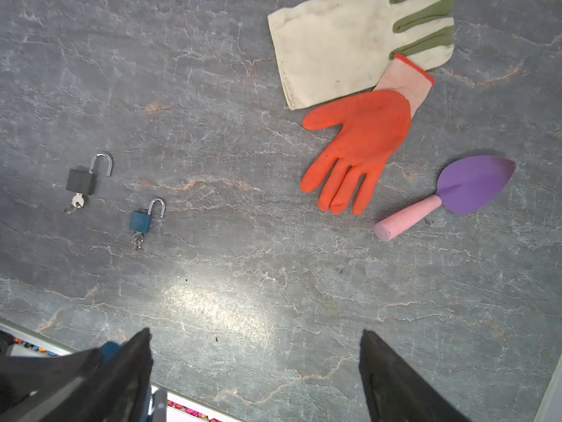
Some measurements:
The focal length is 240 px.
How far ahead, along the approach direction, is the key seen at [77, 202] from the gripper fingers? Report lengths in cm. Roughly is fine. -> ~25 cm
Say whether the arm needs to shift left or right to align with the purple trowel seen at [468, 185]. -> right
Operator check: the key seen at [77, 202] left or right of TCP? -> left
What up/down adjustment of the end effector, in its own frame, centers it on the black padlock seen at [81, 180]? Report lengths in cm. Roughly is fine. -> 4 cm down
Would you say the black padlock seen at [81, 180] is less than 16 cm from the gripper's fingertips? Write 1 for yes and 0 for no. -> 0
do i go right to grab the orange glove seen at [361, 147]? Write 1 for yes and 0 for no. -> 1
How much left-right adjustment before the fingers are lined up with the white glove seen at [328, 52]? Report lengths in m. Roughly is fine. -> 0.11 m right
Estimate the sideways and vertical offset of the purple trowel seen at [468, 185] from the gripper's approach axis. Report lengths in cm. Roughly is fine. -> 30 cm right; 4 cm down
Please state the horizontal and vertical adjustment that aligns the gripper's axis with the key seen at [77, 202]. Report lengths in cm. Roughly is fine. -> 25 cm left; 6 cm down
